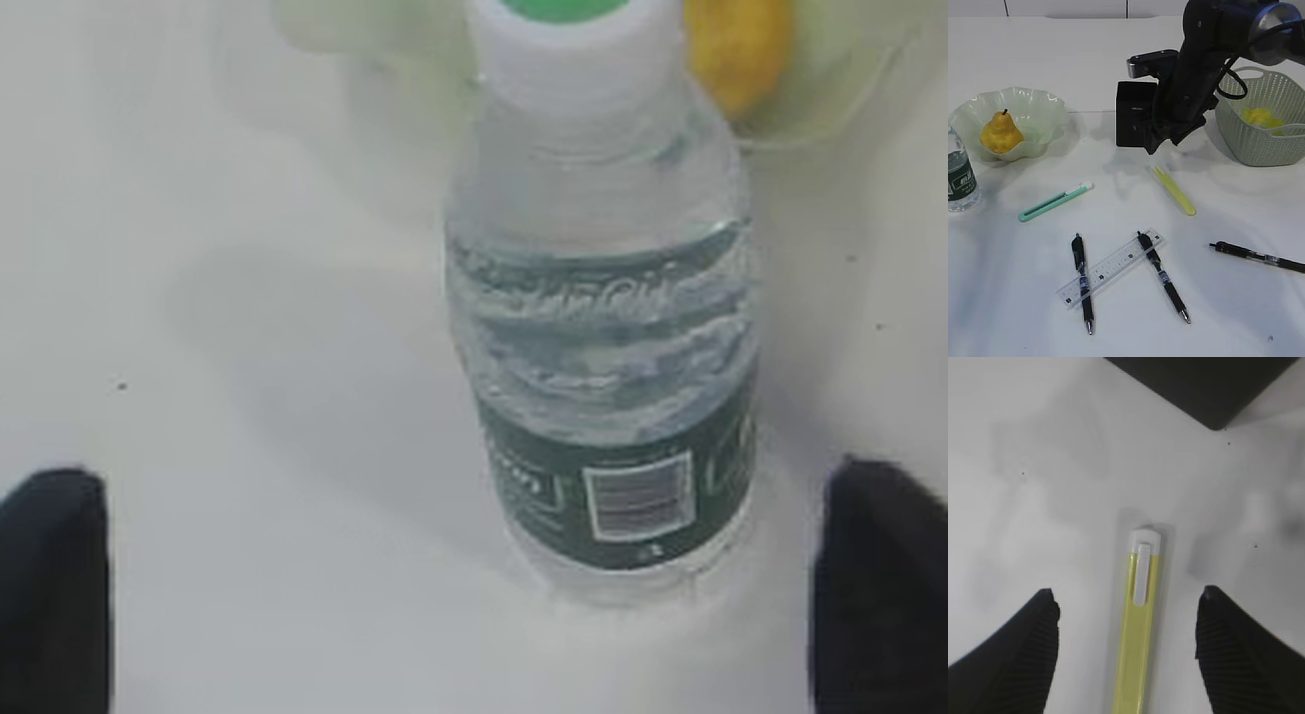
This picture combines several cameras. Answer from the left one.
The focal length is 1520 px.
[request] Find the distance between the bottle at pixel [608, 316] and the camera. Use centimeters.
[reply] 26.2 cm
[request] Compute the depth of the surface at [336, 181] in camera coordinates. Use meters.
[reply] 0.438 m
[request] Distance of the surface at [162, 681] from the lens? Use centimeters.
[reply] 36.7 cm
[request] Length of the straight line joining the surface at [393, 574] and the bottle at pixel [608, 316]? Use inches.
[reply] 5.2 in
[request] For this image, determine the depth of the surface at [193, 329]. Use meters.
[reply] 0.417 m
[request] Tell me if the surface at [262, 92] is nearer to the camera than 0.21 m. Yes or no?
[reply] no
